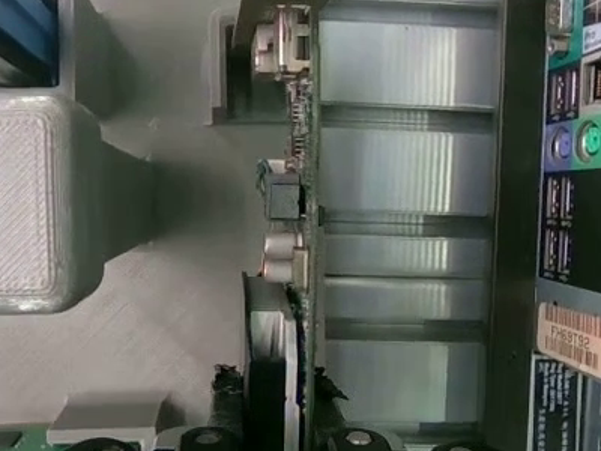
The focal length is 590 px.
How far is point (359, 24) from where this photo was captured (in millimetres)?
223

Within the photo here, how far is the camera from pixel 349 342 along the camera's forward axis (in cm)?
22.8

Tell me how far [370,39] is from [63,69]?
0.11 metres

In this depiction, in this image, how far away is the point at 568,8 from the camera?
0.20 meters

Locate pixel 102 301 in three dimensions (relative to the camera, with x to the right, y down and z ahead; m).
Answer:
(-0.072, 0.027, 0.209)

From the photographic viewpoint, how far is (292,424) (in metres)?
0.13

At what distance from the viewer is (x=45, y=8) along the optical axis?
6.27 inches

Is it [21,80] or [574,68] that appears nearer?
[21,80]

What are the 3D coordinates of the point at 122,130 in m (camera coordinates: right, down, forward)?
(-0.064, -0.034, 0.206)

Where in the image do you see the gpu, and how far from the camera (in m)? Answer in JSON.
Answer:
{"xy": [295, 236], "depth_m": 0.142}

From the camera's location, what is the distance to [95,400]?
21.0 centimetres

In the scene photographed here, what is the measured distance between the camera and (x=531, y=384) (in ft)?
0.72

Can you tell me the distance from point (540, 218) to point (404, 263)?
0.163ft

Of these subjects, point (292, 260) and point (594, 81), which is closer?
point (292, 260)

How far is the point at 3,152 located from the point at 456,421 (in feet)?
0.68

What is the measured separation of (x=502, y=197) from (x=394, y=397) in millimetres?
85

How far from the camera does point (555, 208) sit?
0.680 ft

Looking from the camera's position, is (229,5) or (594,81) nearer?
(594,81)
